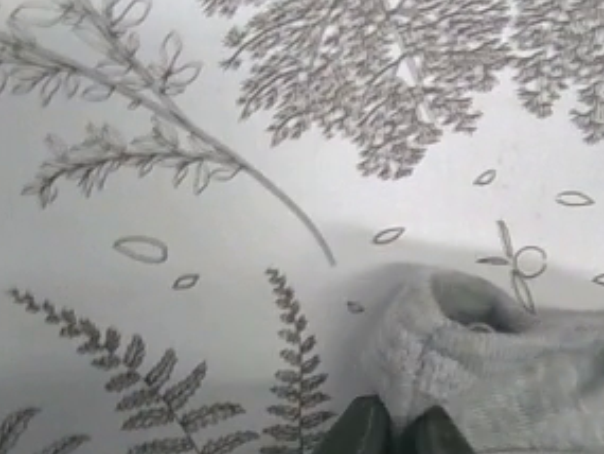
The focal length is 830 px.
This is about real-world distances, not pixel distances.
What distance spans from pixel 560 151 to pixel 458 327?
0.040 m

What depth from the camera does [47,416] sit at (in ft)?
0.492

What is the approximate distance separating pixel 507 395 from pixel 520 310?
20 mm

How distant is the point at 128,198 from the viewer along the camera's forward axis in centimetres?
14.6

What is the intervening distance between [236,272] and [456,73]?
0.175 ft

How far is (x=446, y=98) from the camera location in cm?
15.2

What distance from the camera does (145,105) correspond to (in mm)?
144

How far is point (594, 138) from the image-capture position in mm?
158

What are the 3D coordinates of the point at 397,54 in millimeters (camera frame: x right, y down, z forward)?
(17, -30, 149)

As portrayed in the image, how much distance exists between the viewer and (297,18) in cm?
14.5

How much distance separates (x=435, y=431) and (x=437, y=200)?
1.89 inches

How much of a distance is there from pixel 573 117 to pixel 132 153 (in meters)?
0.081

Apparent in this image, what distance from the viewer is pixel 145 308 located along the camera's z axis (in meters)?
0.149

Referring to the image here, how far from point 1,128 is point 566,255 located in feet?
0.341

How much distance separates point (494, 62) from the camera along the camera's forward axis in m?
0.152

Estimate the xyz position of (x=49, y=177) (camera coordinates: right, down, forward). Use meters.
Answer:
(-0.041, -0.008, 0.143)

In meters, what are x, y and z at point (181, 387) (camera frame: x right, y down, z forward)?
(-0.022, 0.029, 0.153)

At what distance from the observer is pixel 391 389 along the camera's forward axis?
149mm
